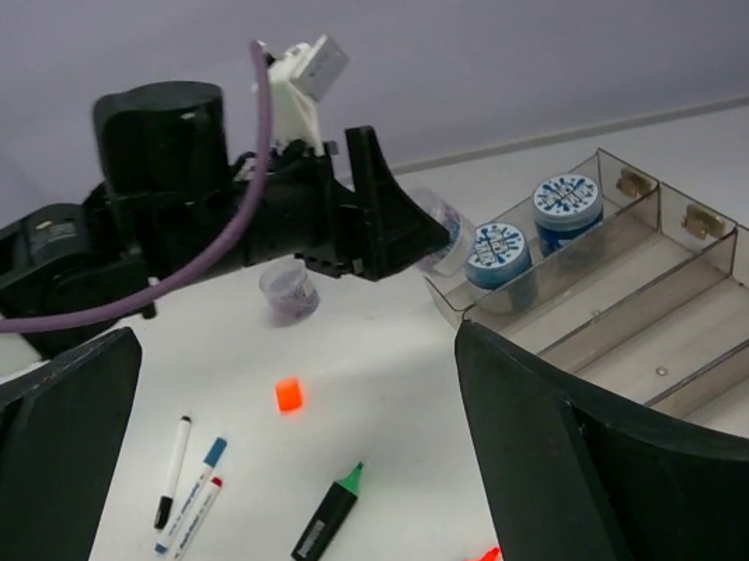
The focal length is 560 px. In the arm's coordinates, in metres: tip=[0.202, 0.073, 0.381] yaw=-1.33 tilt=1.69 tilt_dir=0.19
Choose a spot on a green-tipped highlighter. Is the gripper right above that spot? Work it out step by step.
Green-tipped highlighter: pixel (338, 501)
Where the gripper would land: below the image
Offset right in the image ≈ -0.128 m
Offset up in the image ≈ 0.121 m
Image right, in the arm's axes = (cos(yaw), sin(yaw)) = (cos(-1.33), sin(-1.33)) = (0.238, -0.971)
Image up, in the arm's axes = (-sin(yaw), cos(yaw)) = (0.971, 0.238)
Move = offset right * image right + offset up * image up = -0.128 * (0.238, -0.971) + 0.121 * (0.971, 0.238) = (0.087, 0.153) m
Target = tip + move = (0.202, 0.073) + (0.087, 0.153) = (0.289, 0.226) m
Length of the move = sqrt(0.087^2 + 0.153^2) = 0.176 m
Lined up (within 0.02 m)? 0.176 >= 0.02, so no
